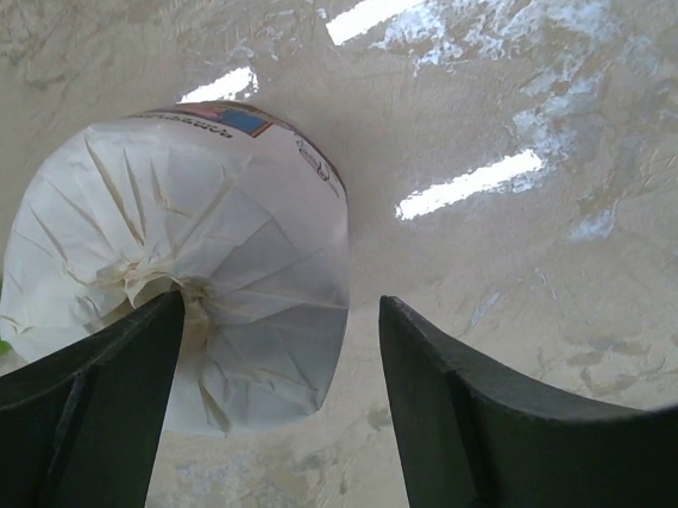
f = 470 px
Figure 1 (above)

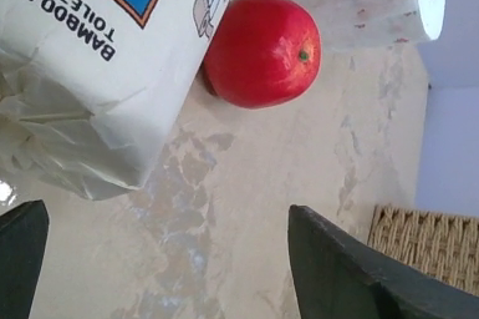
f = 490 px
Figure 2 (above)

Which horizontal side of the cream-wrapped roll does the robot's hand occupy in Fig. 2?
right

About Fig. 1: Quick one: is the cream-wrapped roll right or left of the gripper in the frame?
left

